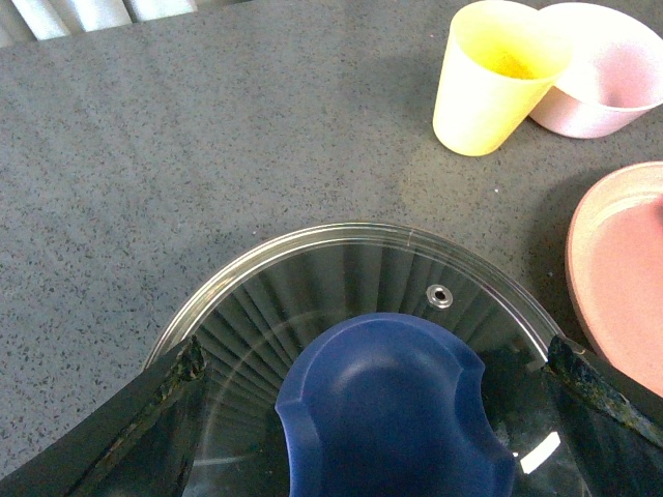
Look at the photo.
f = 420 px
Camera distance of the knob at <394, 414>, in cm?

10.4 cm

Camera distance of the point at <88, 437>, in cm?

6.8 cm

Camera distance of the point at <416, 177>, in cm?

30.7 cm

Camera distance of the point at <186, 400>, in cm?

8.9 cm

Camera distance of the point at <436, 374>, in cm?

10.7 cm

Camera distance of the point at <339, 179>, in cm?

30.2 cm

